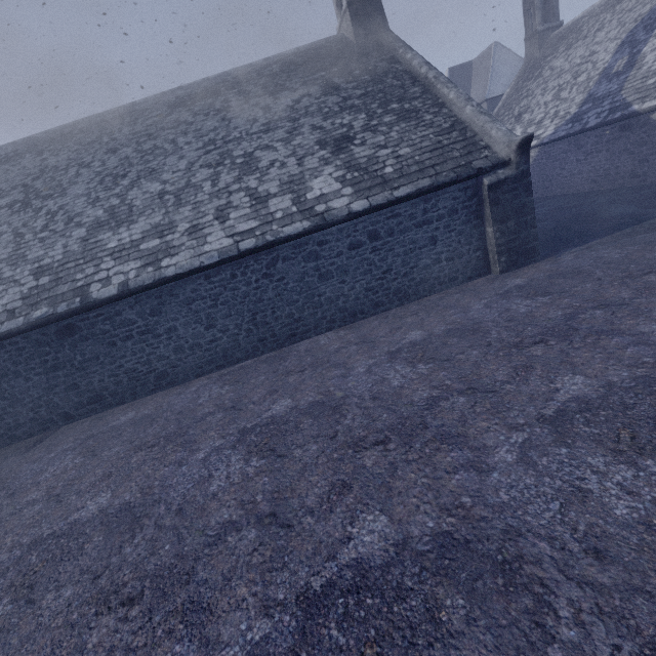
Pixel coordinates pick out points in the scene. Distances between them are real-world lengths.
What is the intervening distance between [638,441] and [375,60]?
43.8 feet

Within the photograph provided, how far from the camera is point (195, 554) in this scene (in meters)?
3.83

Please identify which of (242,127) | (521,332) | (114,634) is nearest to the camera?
(114,634)

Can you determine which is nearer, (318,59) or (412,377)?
(412,377)

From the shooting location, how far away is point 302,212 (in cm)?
864

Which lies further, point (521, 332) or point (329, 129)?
point (329, 129)

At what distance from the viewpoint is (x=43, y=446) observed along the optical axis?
8.28 meters

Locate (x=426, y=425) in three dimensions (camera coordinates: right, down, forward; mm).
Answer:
(1381, 1366, 4578)

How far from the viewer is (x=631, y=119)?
1351 cm

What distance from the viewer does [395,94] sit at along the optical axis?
1045cm

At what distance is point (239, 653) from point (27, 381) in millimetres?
9453

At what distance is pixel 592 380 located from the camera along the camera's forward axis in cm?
437

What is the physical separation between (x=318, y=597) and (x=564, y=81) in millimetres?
26120

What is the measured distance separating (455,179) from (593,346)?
17.9ft

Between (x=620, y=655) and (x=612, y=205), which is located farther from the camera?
(x=612, y=205)

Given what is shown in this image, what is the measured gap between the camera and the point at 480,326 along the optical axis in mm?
6797

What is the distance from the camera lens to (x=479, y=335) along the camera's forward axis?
6453 mm

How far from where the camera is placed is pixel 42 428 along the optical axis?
9133mm

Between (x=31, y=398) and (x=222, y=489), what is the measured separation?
25.3ft

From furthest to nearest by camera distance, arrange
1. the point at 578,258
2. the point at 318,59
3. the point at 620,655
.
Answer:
1. the point at 318,59
2. the point at 578,258
3. the point at 620,655

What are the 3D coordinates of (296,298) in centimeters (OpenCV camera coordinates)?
(-86, -80, 902)

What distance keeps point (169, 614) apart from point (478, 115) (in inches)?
472

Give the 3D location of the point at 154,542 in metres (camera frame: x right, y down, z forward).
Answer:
(-2.22, 2.74, 4.19)
